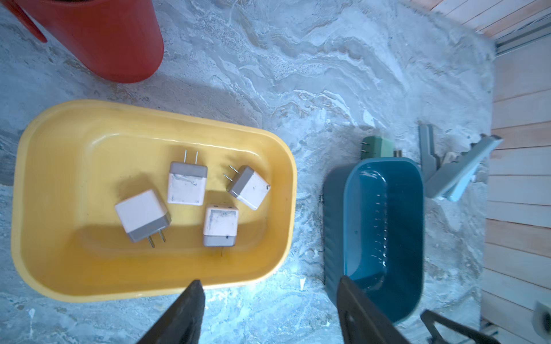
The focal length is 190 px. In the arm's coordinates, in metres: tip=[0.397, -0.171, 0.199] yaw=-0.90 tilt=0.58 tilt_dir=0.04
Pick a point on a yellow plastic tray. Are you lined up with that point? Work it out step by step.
Yellow plastic tray: pixel (96, 152)
Where the gripper would land: (227, 217)
Offset right in the image ≈ -0.137 m
Offset up in the image ≈ 0.073 m
Image right, in the arm's axes = (cos(yaw), sin(yaw)) = (cos(-0.90), sin(-0.90)) = (0.622, -0.783)
Image up, in the arm's axes = (-sin(yaw), cos(yaw)) = (0.783, 0.622)
Move = offset right × image right + offset up × image up = -0.137 × (0.622, -0.783) + 0.073 × (0.783, 0.622) = (-0.028, 0.153) m
New position = tip + move = (0.397, -0.171) + (-0.028, 0.153) = (0.369, -0.018) m
Length of the move = √((-0.028)² + 0.153²) = 0.156 m
Lined up (within 0.02 m)? 0.156 ≥ 0.02, so no
